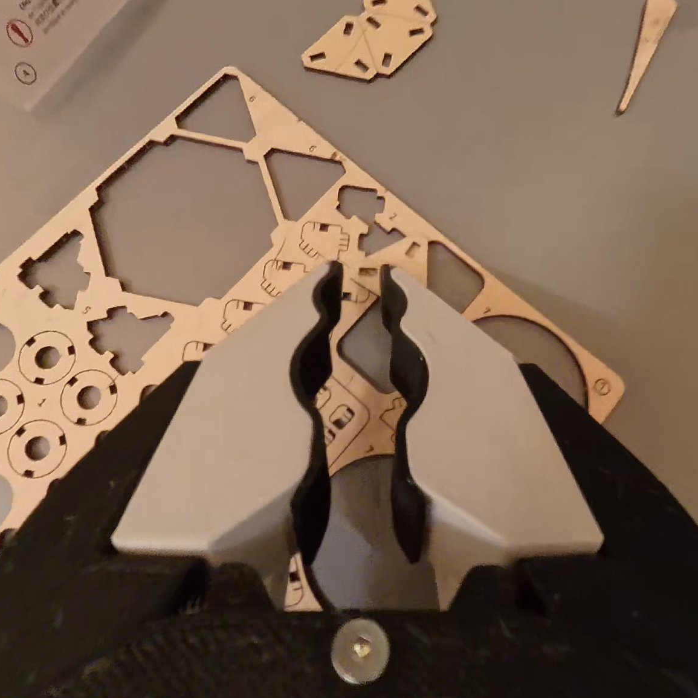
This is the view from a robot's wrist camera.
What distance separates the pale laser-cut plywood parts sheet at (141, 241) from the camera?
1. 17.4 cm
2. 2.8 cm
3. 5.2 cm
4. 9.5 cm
1. 17.4 cm
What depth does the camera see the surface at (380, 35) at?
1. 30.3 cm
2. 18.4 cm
2. 18.4 cm
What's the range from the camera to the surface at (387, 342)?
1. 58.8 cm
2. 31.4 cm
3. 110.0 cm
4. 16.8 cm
4. 16.8 cm
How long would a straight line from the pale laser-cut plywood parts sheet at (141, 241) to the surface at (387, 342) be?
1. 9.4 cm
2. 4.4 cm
1. 9.4 cm
